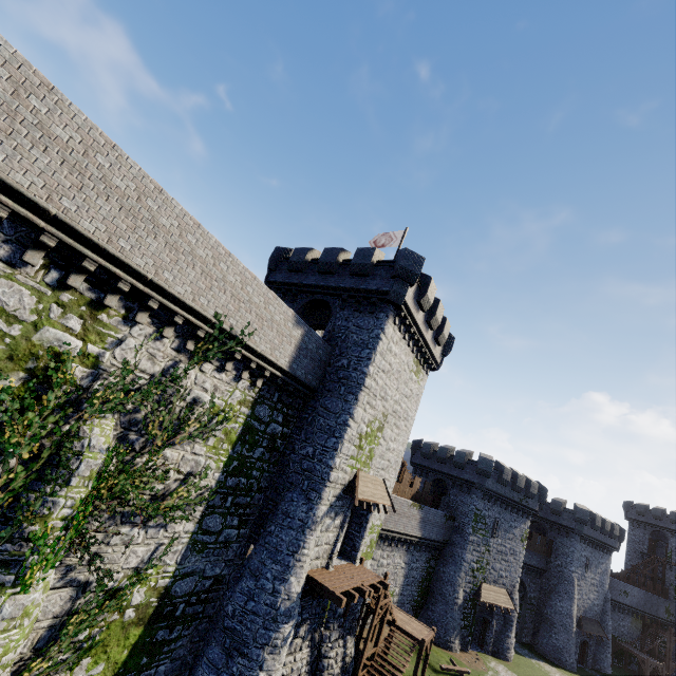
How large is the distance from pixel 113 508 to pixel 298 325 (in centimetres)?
976

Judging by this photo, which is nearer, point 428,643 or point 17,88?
point 17,88

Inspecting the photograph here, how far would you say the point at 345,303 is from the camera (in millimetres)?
20391

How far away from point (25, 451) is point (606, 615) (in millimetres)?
64148

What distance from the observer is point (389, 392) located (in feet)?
67.3

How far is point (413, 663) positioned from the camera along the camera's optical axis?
989 inches

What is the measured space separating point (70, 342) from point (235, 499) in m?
9.82

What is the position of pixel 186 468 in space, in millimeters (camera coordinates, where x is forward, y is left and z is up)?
(13023, 5840, -5026)

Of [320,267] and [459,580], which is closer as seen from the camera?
[320,267]

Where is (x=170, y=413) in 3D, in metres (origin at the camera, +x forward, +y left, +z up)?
(11.71, 5.80, -2.62)

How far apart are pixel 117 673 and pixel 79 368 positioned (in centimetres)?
1130

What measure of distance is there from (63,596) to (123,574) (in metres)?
1.70

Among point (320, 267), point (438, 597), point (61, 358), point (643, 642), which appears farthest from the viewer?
point (643, 642)

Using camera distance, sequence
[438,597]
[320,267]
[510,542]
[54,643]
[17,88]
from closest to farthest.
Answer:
[17,88], [54,643], [320,267], [438,597], [510,542]

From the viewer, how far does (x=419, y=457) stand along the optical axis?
42.1 m

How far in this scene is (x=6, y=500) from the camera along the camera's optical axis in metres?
8.69

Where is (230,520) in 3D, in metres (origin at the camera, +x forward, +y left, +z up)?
(15.38, 4.88, -8.29)

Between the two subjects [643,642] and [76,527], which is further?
[643,642]

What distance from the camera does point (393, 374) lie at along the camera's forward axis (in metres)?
20.6

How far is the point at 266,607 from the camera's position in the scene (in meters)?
14.0

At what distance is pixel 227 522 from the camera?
15.2 meters

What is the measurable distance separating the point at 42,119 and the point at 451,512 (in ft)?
135

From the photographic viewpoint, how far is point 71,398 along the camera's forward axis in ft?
31.3
